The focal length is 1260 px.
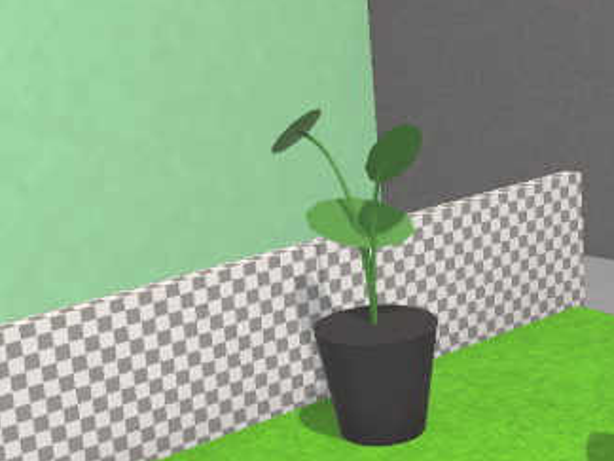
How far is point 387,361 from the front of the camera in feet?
3.415

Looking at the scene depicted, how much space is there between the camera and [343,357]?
1.049 m

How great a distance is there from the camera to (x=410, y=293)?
123.8cm

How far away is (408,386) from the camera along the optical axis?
1057 millimetres

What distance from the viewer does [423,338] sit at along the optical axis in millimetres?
1050

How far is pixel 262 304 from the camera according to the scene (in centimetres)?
113.1

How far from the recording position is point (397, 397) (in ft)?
3.466

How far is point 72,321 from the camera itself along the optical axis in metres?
1.019
